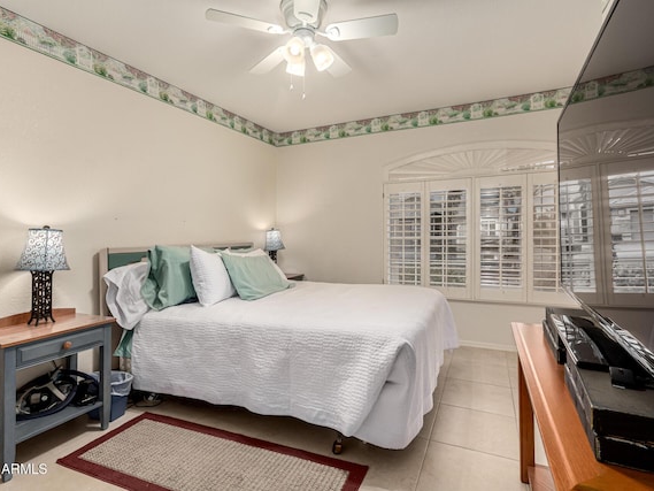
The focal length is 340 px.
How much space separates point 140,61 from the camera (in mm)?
2695

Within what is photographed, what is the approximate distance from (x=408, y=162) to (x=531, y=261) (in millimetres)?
1646

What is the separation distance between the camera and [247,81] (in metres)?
3.02

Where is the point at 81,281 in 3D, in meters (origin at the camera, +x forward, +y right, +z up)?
(2.43, -1.74, -0.25)

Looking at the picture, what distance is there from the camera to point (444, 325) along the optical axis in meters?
2.69

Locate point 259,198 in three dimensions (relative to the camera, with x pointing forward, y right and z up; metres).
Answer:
(4.28, -0.85, 0.60)

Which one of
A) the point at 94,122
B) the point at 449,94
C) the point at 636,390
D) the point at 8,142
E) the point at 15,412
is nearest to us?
the point at 636,390

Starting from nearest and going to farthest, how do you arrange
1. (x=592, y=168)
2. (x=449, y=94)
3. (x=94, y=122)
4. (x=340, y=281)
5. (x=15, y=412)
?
(x=592, y=168) < (x=15, y=412) < (x=94, y=122) < (x=449, y=94) < (x=340, y=281)

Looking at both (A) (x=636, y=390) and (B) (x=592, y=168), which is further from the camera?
(B) (x=592, y=168)

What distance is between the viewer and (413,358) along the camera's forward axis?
65.7 inches

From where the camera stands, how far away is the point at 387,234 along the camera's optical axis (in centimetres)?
398

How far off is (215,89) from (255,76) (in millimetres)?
486

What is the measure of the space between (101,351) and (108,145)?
153cm

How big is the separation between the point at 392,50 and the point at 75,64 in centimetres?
227

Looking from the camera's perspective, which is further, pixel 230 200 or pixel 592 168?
pixel 230 200

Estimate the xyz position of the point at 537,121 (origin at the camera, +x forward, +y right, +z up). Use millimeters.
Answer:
(3291, 2079, 1226)

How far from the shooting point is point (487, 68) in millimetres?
2770

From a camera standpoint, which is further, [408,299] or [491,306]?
[491,306]

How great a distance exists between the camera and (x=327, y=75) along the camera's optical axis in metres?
2.90

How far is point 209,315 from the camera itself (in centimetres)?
220

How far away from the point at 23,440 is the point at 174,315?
3.13ft

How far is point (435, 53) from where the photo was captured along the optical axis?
2535mm

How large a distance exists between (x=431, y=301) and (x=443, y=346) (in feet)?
1.37
